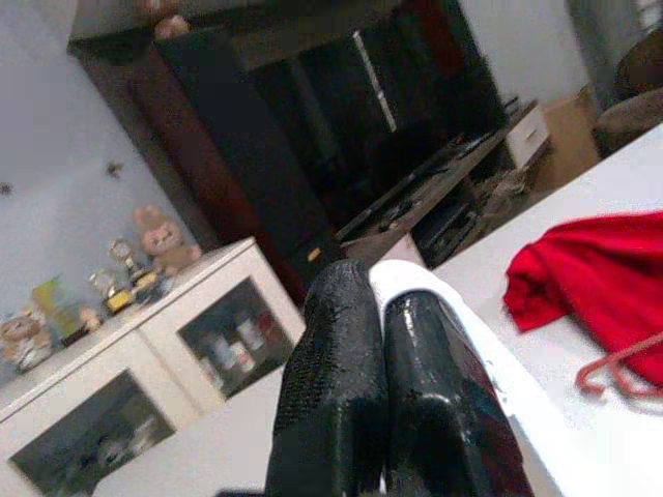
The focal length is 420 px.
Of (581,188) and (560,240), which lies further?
(581,188)

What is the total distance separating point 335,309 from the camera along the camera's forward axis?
74 millimetres

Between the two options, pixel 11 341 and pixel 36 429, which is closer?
pixel 36 429

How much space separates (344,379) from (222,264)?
114.1 cm

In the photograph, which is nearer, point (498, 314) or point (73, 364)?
point (498, 314)

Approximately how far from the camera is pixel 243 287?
1.220 metres

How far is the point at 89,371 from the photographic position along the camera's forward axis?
0.926m

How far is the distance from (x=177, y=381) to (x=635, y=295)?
967 mm

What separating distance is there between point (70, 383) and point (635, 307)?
102.6cm

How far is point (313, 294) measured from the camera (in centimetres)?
8.7

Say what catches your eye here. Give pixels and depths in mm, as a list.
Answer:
- white cloth (495, 353): 81 mm

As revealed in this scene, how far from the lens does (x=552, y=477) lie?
71 mm

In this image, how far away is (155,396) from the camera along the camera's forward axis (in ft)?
3.286

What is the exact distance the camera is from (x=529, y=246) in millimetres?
578

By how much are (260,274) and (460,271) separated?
25.26 inches

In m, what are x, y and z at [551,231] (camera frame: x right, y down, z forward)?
(0.314, -0.022, 0.624)

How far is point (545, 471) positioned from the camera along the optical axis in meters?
0.072

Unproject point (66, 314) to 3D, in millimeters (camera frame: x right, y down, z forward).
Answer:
(-770, 192, 1185)
